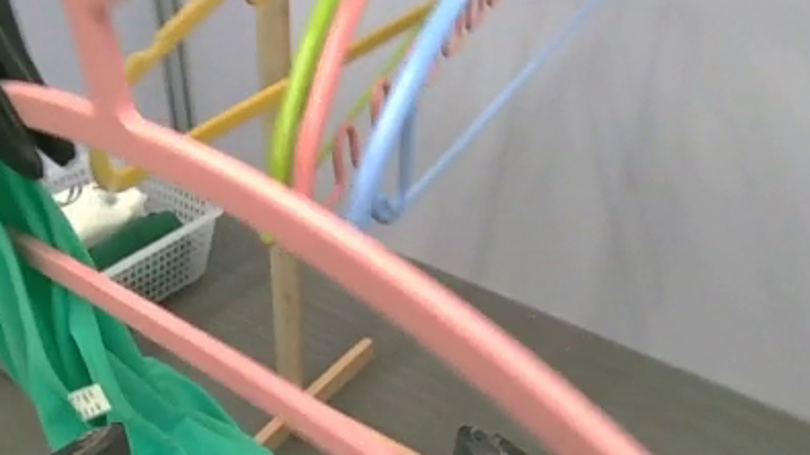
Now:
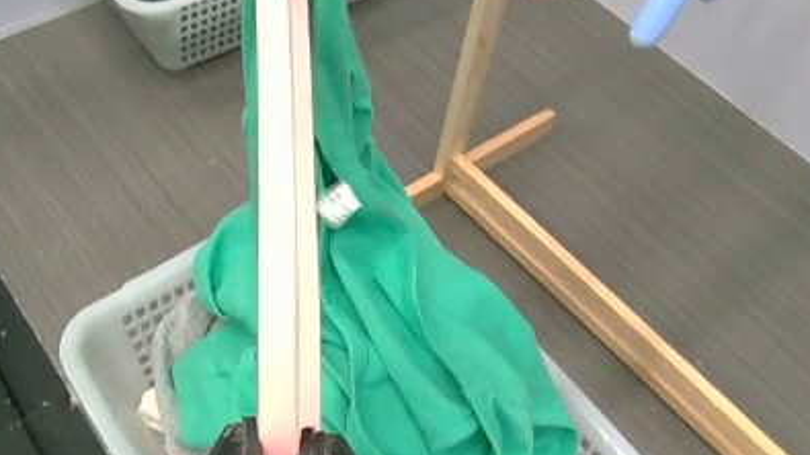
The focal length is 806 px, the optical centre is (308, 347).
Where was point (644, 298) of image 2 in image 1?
out of view
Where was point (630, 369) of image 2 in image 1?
out of view
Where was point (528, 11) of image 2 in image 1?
hidden
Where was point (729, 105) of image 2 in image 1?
[509, 300]
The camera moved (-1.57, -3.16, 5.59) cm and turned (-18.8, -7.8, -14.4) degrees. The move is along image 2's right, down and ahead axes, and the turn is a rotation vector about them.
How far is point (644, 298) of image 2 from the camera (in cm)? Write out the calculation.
In image 1: out of view, so can't triangulate
Estimated depth ≈ 68.6 cm
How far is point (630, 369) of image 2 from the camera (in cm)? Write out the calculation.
In image 1: out of view, so can't triangulate
Estimated depth ≈ 64.8 cm
